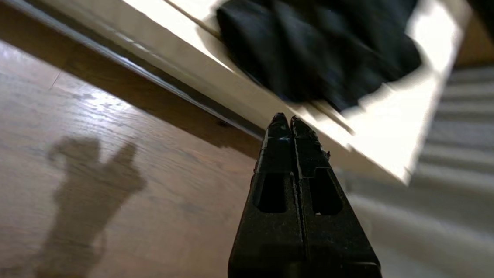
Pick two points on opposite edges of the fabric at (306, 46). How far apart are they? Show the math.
Actual size ≈ 15.8 cm
Opposite edges: (226, 46), (415, 46)
Size in the image = 415 − 226 = 189 px
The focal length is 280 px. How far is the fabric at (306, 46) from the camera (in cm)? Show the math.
Depth = focal length × actual size ÷ size in the image = 280 × 15.8 ÷ 189 = 23.4 cm
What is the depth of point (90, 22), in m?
0.29
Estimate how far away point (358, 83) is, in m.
0.24
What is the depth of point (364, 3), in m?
0.20
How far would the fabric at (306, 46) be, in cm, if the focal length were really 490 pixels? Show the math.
Depth = focal length × actual size ÷ size in the image = 490 × 15.8 ÷ 189 = 41.0 cm
